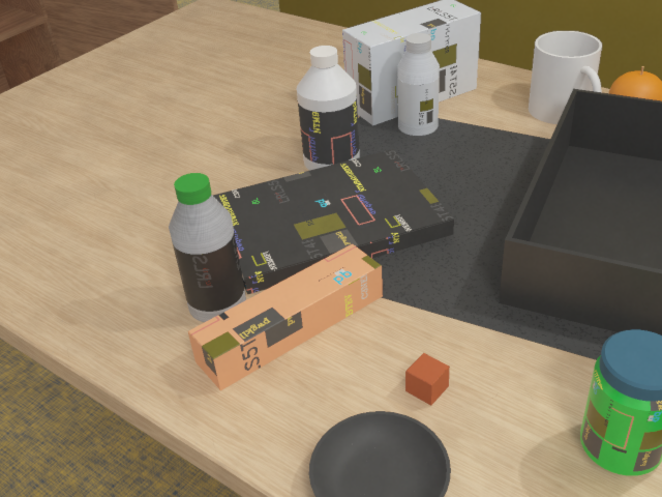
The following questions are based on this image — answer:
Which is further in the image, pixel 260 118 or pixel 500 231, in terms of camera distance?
pixel 260 118

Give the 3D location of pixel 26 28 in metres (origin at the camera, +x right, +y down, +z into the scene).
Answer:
(-0.769, -0.555, 1.948)

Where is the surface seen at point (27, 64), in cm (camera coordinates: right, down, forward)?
(-85.0, -51.4, 215.8)

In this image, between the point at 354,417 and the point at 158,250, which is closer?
the point at 354,417

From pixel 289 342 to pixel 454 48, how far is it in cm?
50.3

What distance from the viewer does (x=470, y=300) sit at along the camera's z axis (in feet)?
2.36

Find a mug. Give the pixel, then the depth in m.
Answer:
[562,71], 0.919 m

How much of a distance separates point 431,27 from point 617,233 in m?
0.35

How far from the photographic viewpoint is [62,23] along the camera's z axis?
1.97 m

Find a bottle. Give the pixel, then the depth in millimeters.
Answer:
[418, 87], 921 millimeters

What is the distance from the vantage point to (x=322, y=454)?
57.7 cm

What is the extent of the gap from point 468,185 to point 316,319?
28.3 centimetres

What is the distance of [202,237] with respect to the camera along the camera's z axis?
659mm

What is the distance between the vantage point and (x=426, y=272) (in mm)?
756

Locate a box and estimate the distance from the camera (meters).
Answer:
(284, 316), 0.662 meters

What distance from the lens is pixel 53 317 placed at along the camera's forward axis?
0.74m

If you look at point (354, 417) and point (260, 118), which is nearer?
point (354, 417)

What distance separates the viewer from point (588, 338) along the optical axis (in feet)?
2.21

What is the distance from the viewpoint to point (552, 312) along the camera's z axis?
0.69 meters

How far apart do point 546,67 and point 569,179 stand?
15.7 cm
